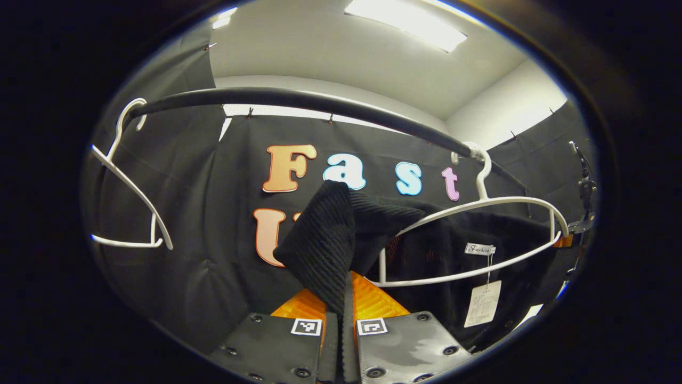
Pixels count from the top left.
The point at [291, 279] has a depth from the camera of 0.658 m.
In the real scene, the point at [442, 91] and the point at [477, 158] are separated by 2.697 m, point to point.
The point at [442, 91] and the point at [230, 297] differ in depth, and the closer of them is the point at [230, 297].
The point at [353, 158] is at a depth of 0.942 m.
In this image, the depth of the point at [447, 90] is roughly 1.753 m.
